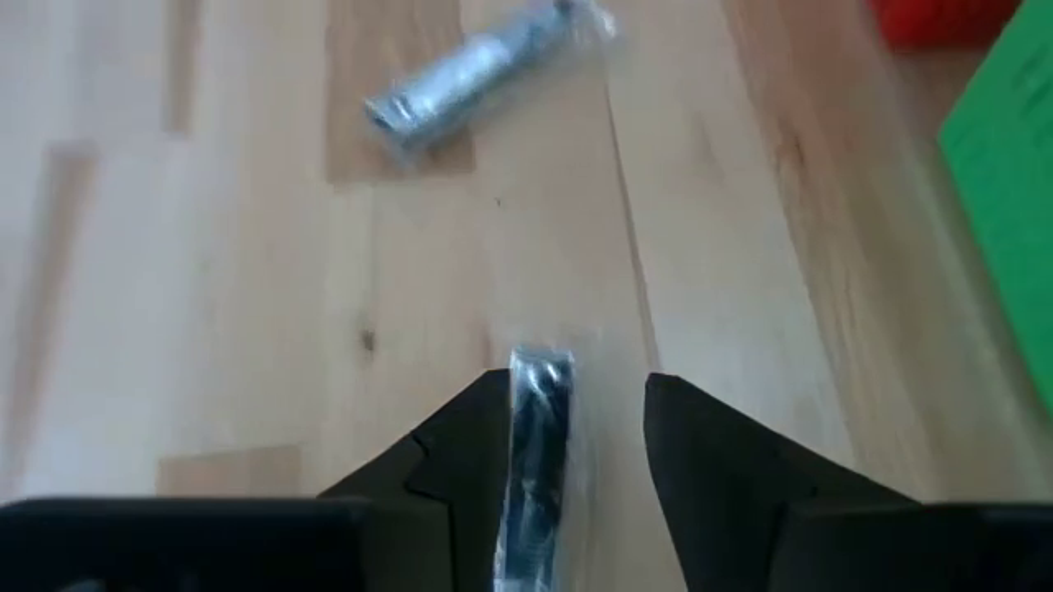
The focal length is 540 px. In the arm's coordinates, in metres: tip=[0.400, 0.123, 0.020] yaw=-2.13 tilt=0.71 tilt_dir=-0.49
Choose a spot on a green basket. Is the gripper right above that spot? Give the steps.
Green basket: pixel (996, 137)
Where the gripper would land: (576, 407)
Gap right in the picture: about 0.105 m
Gap up in the picture: about 0.064 m
Picture right, in the arm's axes = (cos(yaw), sin(yaw)) = (cos(-2.13), sin(-2.13)) = (-0.531, -0.848)
Picture up, in the arm's axes = (-sin(yaw), cos(yaw)) = (0.848, -0.531)
Move = gap right * picture right + gap up * picture up = 0.105 * (-0.531, -0.848) + 0.064 * (0.848, -0.531) = (-0.001, -0.123) m
Goal = tip + move = (0.400, 0.123) + (-0.001, -0.123) = (0.399, 0.000) m
Length of the move = sqrt((-0.001)^2 + (-0.123)^2) = 0.123 m
Lined up (within 0.02 m)? 0.123 >= 0.02, so no
